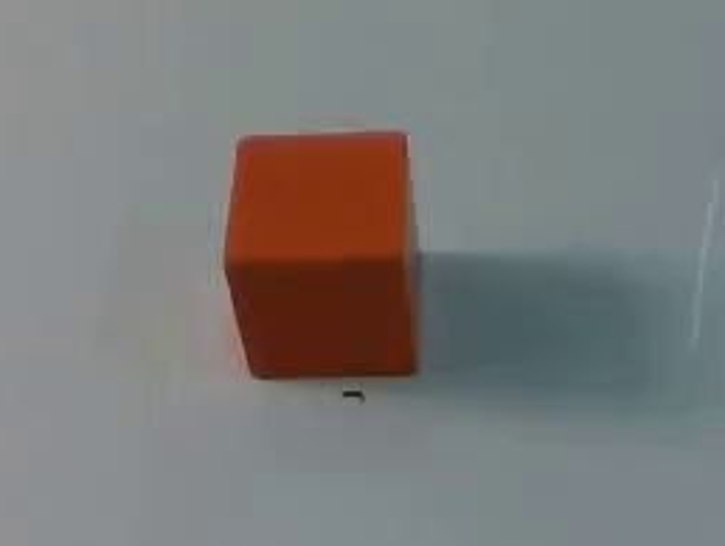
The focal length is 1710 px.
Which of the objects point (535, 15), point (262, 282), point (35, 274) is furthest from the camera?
point (535, 15)

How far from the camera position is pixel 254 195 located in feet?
1.535

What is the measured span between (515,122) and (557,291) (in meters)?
0.076

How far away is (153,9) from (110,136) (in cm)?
6.8

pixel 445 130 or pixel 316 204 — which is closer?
pixel 316 204

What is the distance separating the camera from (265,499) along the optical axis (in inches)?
18.35

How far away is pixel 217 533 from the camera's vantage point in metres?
0.460

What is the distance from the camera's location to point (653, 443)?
463 mm

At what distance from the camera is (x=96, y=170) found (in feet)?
1.855

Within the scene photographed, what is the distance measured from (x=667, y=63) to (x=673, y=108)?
2.2 centimetres

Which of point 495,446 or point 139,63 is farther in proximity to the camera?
point 139,63

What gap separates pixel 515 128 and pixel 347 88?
0.061 m

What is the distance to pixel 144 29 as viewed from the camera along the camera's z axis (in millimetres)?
614

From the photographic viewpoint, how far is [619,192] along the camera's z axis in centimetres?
52.9

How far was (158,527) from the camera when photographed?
46.4cm

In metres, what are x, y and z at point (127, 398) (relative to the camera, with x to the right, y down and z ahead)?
(-0.068, 0.036, 0.496)

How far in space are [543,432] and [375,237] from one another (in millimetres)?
73

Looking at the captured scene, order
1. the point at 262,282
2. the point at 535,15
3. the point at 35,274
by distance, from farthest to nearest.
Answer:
1. the point at 535,15
2. the point at 35,274
3. the point at 262,282

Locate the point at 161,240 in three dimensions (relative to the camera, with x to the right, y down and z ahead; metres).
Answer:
(-0.063, -0.010, 0.539)

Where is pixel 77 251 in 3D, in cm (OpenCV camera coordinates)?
(-8.9, -0.6, 54.0)

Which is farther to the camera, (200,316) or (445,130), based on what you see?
(445,130)

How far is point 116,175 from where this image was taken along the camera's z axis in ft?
1.844

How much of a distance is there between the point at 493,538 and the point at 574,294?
8.9cm
